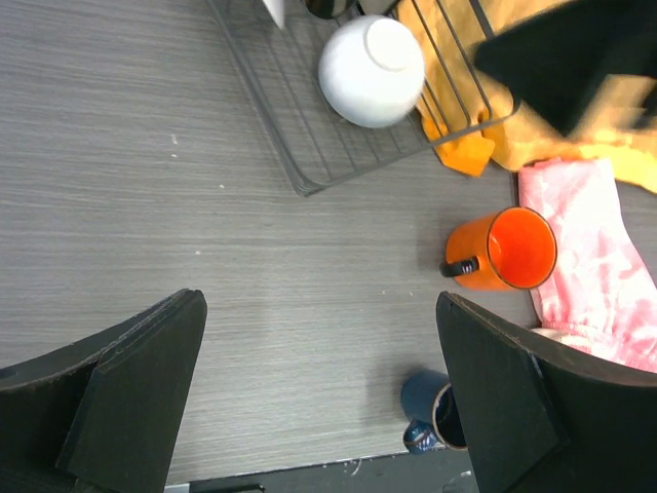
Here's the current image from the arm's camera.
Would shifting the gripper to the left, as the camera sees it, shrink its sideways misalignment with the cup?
No.
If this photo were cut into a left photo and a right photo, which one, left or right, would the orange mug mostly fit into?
Right.
